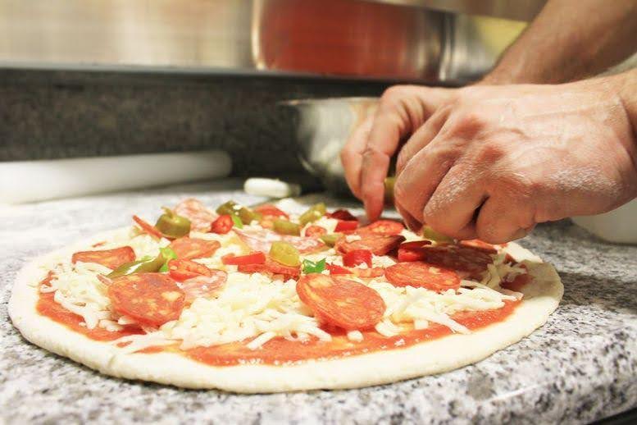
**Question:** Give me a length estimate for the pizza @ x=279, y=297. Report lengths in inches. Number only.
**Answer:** 12.4

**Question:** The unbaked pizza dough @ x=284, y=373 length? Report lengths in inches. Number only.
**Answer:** 10.5

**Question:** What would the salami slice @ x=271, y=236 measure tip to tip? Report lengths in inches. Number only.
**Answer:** 2.5

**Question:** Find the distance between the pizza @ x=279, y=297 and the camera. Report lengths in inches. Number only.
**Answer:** 19.7

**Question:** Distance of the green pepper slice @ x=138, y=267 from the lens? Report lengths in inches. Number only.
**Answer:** 21.3

